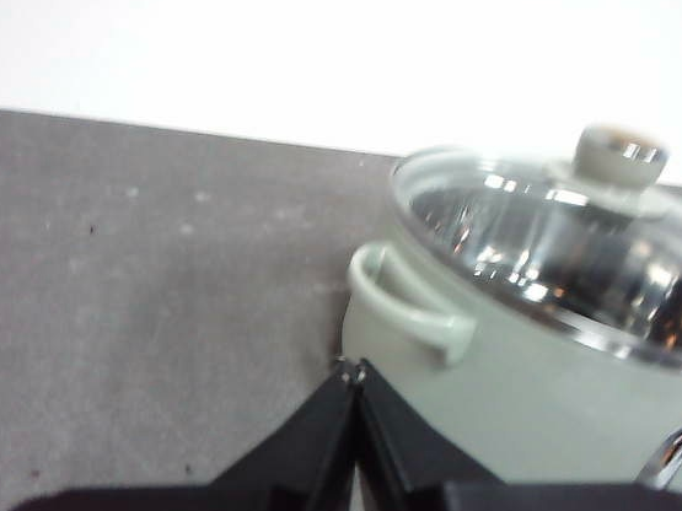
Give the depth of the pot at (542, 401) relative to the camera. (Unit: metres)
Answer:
Somewhere near 0.238 metres.
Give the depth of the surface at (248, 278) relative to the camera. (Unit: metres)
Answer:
Somewhere near 0.449 metres.
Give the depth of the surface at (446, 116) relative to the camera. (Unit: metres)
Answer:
Somewhere near 0.796 metres.
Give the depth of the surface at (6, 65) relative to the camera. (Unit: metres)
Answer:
Somewhere near 0.635 metres.
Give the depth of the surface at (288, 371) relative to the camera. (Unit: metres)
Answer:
Somewhere near 0.364 metres.
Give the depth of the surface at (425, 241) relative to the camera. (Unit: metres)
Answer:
Somewhere near 0.262 metres.
